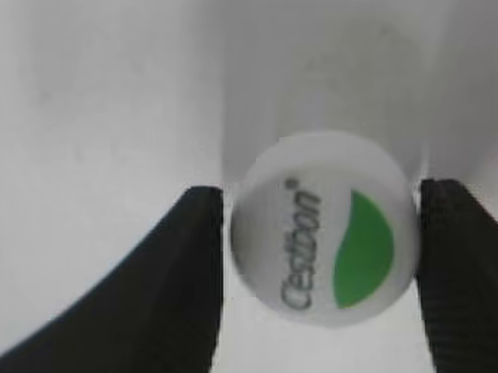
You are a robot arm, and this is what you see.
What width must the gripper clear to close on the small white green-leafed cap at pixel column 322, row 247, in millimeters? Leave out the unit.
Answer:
30
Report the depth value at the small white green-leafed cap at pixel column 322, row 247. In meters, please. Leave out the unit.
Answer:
0.109
